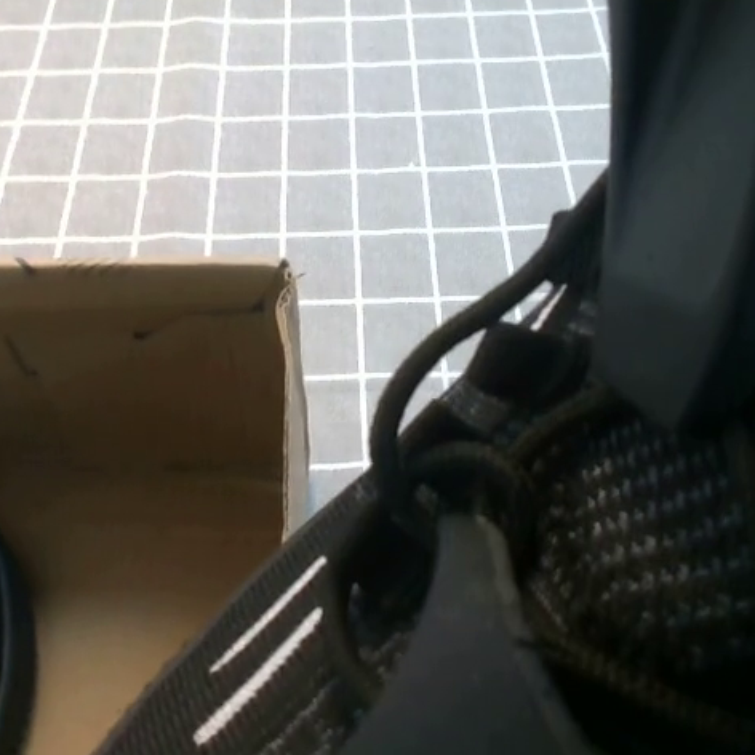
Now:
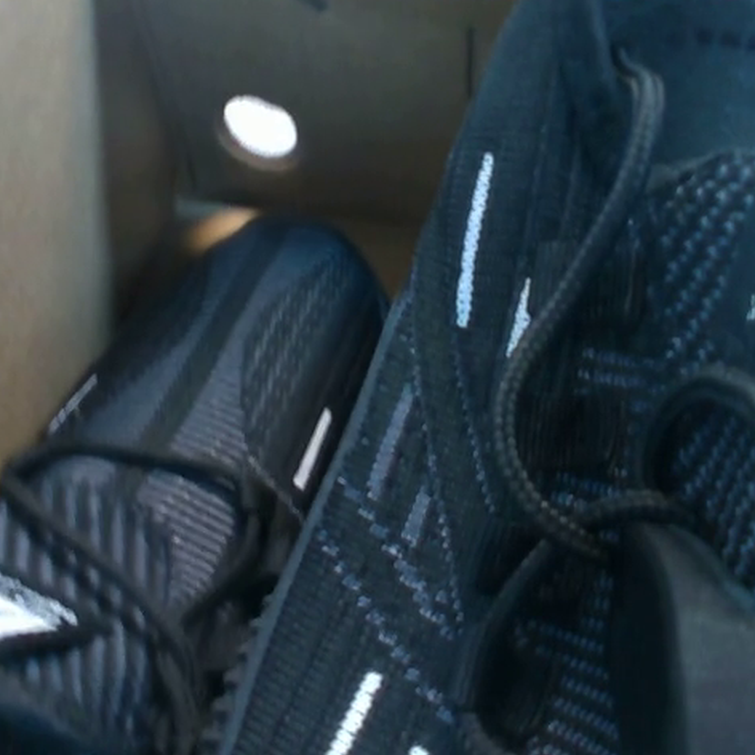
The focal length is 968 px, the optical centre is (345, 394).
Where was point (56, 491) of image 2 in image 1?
out of view
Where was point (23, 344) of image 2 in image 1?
out of view
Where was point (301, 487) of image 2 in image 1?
out of view
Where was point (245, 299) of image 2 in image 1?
out of view
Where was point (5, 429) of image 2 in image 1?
out of view
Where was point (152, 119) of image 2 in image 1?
out of view
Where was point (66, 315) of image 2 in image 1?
out of view
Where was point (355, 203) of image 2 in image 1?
out of view
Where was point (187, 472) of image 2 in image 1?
out of view
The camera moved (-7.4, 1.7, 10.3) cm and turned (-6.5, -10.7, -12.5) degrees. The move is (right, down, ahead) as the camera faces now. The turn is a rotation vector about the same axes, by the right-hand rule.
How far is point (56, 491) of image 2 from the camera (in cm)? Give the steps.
In image 1: out of view, so can't triangulate
Depth: about 20.6 cm
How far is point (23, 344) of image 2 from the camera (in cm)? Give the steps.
In image 1: out of view, so can't triangulate
Depth: about 25.9 cm
